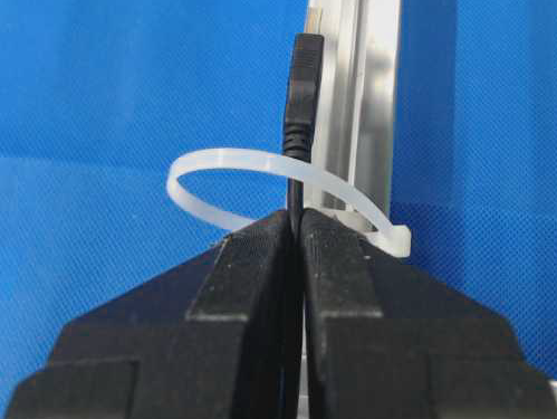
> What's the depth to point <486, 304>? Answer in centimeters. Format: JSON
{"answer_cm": 22.1}
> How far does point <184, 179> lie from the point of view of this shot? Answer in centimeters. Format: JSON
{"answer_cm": 24.1}
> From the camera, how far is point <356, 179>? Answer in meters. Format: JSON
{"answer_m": 0.217}
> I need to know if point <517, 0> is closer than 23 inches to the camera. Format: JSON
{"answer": true}
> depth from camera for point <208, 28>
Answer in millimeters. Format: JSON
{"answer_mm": 265}
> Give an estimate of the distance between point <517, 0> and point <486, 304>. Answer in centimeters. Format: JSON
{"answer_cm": 11.7}
